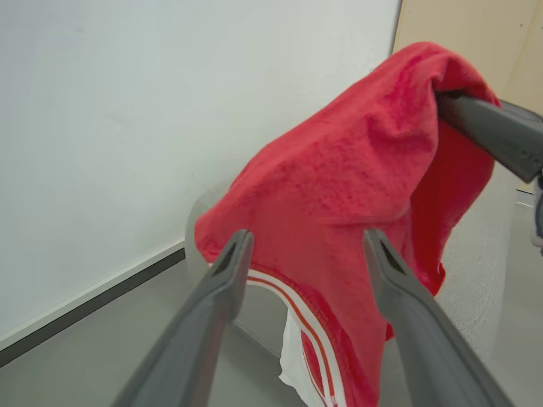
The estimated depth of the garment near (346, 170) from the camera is 5.5 inches.
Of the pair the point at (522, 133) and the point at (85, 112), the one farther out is the point at (85, 112).
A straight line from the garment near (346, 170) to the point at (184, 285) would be 30.3 inches long.
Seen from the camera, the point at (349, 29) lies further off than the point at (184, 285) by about 10.9 inches.
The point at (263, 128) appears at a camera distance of 36.7 inches.
